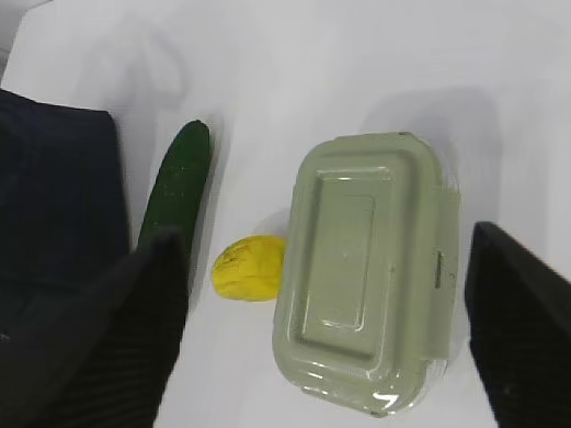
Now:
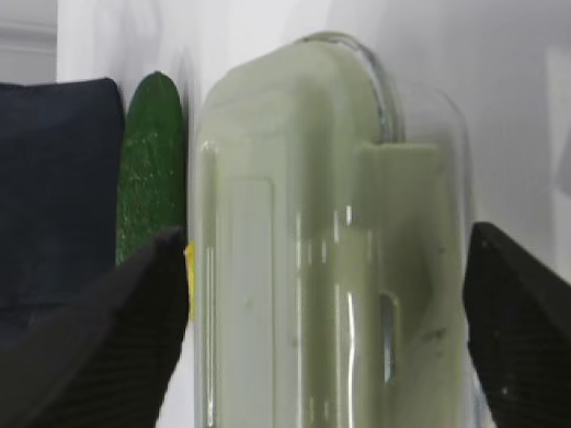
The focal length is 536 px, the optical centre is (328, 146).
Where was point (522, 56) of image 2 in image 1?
[488, 163]
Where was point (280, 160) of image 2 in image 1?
[385, 187]
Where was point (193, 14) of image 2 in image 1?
[232, 87]
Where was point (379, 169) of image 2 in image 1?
[439, 197]
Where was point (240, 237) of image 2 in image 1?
[342, 225]
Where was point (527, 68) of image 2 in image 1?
[490, 169]
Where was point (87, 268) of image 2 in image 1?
[90, 263]
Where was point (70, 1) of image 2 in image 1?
[43, 34]
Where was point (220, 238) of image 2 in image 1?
[321, 227]
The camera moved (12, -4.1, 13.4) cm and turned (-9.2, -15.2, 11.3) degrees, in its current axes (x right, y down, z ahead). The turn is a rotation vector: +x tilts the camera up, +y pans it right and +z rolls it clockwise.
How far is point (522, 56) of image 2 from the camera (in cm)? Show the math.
Match in image 1: (488, 163)
Lens distortion: small
Corrected for the turn = (488, 163) rotated by (9.2, 15.2, -11.3) degrees = (655, 21)
Shift in x = 655 - 522 = 133 px
Pixels from centre = 655 - 328 = 327 px
Depth = (focal length * move right - pixels from centre * move ahead) / shift = (536 * 12 - 327 * 13.4) / 133 = (6432 - 4381.8) / 133 = 2050.2 / 133 = 15.4 cm
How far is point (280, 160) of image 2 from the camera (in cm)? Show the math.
Match in image 1: (385, 187)
Lens distortion: small
Corrected for the turn = (385, 187) rotated by (9.2, 15.2, -11.3) degrees = (535, 73)
Shift in x = 535 - 280 = 255 px
Pixels from centre = 535 - 328 = 207 px
Depth = (focal length * move right - pixels from centre * move ahead) / shift = (536 * 12 - 207 * 13.4) / 255 = (6432 - 2773.8) / 255 = 3658.2 / 255 = 14.3 cm
